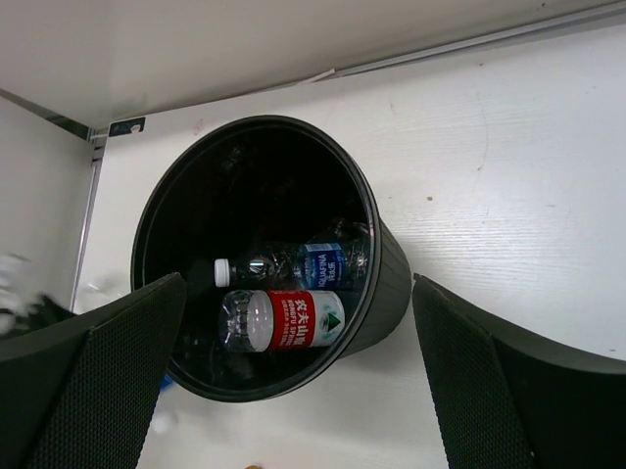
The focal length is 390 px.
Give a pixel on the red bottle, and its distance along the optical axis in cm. column 284, row 320, 37.9 cm
